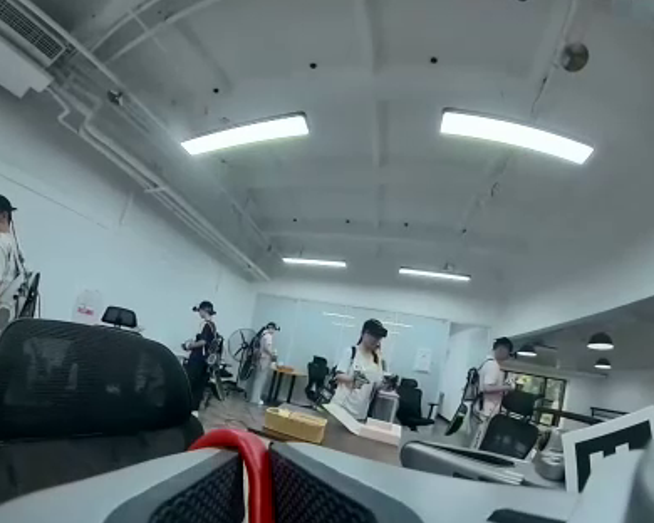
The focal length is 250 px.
- Q: distance between pixel (347,295) and pixel (433,394), in feet? Round it. Tell me briefly.
- Best guess: 9ft.
- farther from camera: pixel (337,307) or pixel (56,451)? Tell me briefly.
- Pixel (337,307), I'd say.
- Please identify which of pixel (347,295) and pixel (433,394) is nearest the camera. Tell me briefly.
- Pixel (433,394).
- How far is pixel (467,150) from where the picture was taken, in feet? Round it. Tell me briefly.
- 10ft from the camera.
- Please compare pixel (413,315) and pixel (104,208) and say which is nearer to the camera. Tell me briefly.
- Should be pixel (104,208).
